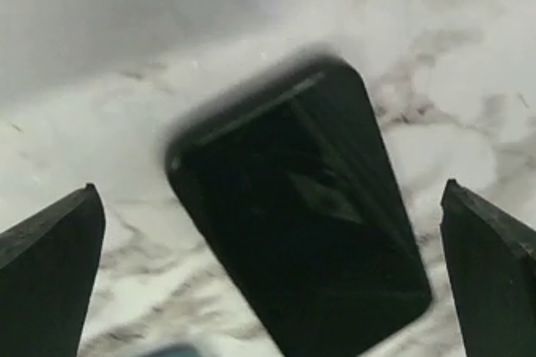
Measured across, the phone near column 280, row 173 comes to 7.1 cm.
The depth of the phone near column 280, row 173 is 21.8 cm.
